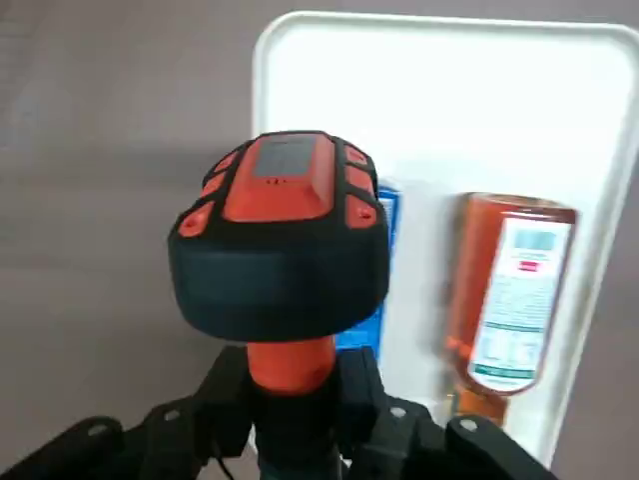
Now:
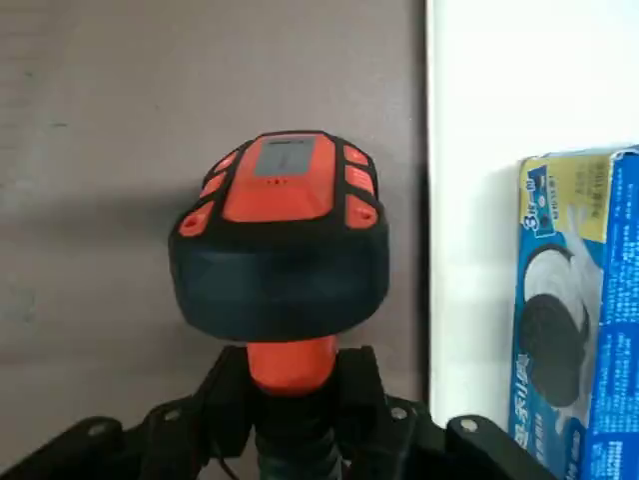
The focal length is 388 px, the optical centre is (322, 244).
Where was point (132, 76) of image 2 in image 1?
[74, 87]
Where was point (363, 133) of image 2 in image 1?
[219, 144]
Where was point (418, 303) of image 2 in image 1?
hidden
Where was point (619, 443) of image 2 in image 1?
hidden
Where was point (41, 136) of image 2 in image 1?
[15, 118]
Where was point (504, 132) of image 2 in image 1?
hidden
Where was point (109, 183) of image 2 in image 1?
[58, 155]
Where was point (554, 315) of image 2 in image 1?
hidden
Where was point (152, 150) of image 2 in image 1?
[86, 137]
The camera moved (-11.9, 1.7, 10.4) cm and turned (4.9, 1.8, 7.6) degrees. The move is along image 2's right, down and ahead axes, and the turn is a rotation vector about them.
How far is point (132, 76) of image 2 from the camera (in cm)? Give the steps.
In image 1: (74, 87)
Lens distortion: small
Without the rotation = (74, 87) rotated by (-4.9, -1.8, -7.6) degrees = (47, 156)
Disparity in x = 47 - 132 = -85 px
Pixels from centre = 47 - 322 = -275 px
Depth = (focal length · move right - pixels from centre · move ahead) / disparity = (388 · (-11.9) - (-275) · 10.4) / (-85) = (-4617.2 - (-2860)) / (-85) = -1757.2 / (-85) = 20.7 cm
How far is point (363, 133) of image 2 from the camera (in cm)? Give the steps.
In image 1: (219, 144)
Lens distortion: small
Without the rotation = (219, 144) rotated by (-4.9, -1.8, -7.6) degrees = (198, 193)
Disparity in x = 198 - 363 = -165 px
Pixels from centre = 198 - 322 = -124 px
Depth = (focal length · move right - pixels from centre · move ahead) / disparity = (388 · (-11.9) - (-124) · 10.4) / (-165) = (-4617.2 - (-1289.6)) / (-165) = -3327.6 / (-165) = 20.2 cm
